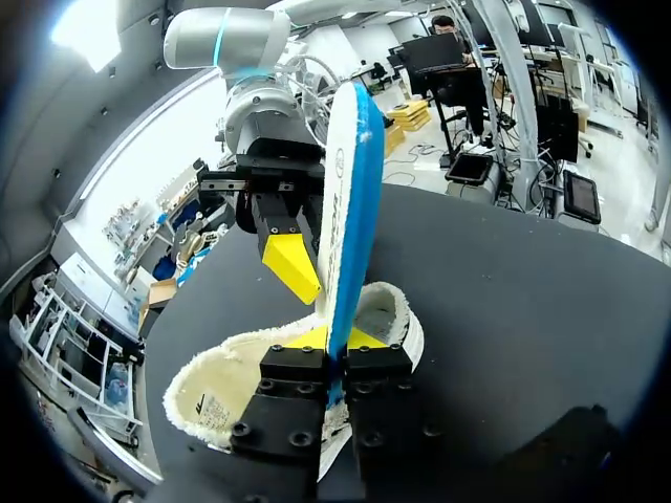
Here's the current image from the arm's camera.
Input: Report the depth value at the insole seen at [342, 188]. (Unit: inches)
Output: In this image, the depth of the insole seen at [342, 188] is roughly 2.7 in.
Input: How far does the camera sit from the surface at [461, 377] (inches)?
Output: The depth of the surface at [461, 377] is 5.1 in.
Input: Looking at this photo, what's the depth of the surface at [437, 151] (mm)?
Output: From the lens, the surface at [437, 151] is about 1765 mm away.
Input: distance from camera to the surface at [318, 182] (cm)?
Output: The surface at [318, 182] is at a depth of 17.4 cm.
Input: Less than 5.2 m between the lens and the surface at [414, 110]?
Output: Yes.
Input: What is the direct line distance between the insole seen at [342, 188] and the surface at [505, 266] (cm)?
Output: The Euclidean distance from the insole seen at [342, 188] to the surface at [505, 266] measures 18.9 cm.
